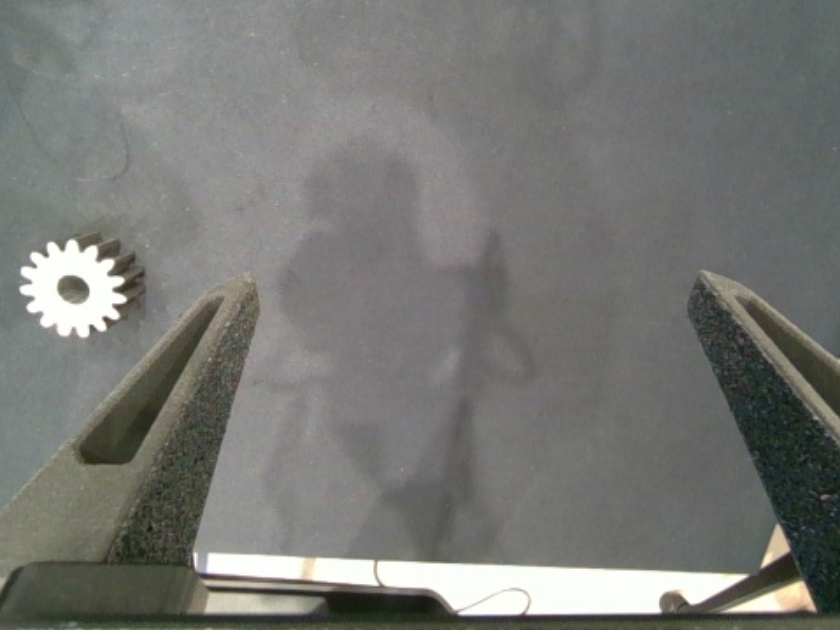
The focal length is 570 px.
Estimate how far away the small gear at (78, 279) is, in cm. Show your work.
Actual span ~ 4.6 cm
Edges: (57, 244), (106, 325)
Span in pixels = sqrt((106 - 57)**2 + (325 - 244)**2) = 95 px
Depth = focal length * actual span / span in pixels = 570 * 4.6 / 95 = 27.6 cm
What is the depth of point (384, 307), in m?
0.337
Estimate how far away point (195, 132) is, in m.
0.298
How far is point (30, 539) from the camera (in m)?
0.065
